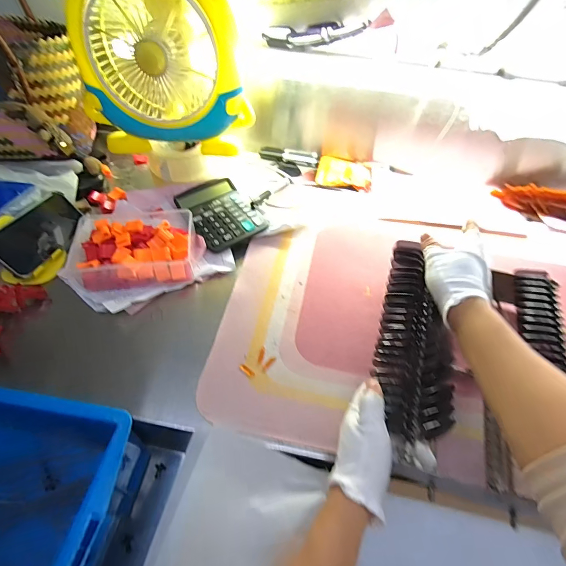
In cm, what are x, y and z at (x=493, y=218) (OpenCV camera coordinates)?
(41.9, -12.9, 69.6)

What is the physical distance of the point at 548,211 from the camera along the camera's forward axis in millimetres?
697

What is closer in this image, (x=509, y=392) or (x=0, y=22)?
(x=509, y=392)

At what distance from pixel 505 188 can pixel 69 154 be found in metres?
0.875

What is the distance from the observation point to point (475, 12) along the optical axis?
0.545m

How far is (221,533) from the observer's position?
361 millimetres

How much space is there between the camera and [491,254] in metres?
0.656

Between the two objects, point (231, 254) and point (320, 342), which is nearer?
point (320, 342)

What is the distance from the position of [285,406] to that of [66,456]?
346mm

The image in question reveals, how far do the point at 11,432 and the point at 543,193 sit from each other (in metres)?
1.050

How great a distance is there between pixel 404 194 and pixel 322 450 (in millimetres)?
539

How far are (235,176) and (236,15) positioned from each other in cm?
27.7

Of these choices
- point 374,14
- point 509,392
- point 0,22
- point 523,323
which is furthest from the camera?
point 0,22

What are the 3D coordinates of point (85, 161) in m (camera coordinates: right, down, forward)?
(-0.383, -0.237, 0.678)

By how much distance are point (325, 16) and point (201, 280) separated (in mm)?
490

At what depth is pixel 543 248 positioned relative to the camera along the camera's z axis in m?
0.644

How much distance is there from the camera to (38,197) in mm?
575

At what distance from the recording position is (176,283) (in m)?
0.539

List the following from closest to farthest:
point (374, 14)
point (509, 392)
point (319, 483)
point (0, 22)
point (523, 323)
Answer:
point (509, 392)
point (319, 483)
point (523, 323)
point (374, 14)
point (0, 22)

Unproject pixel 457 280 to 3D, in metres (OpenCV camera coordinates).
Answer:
(0.204, -0.003, 0.408)

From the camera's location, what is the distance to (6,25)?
65.2 cm

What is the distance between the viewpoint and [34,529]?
19.70 inches

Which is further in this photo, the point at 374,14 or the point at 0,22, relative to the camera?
the point at 0,22
